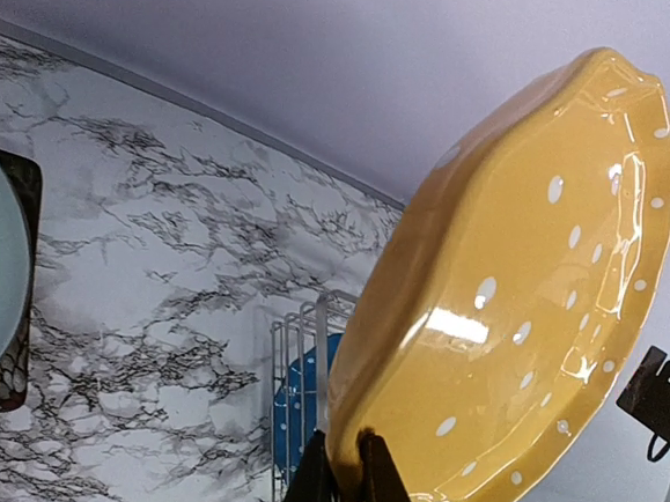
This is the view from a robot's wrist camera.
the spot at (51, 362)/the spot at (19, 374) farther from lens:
the spot at (51, 362)
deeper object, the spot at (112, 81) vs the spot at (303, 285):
the spot at (303, 285)
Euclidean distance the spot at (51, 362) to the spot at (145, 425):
10 cm
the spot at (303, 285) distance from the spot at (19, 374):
37 cm
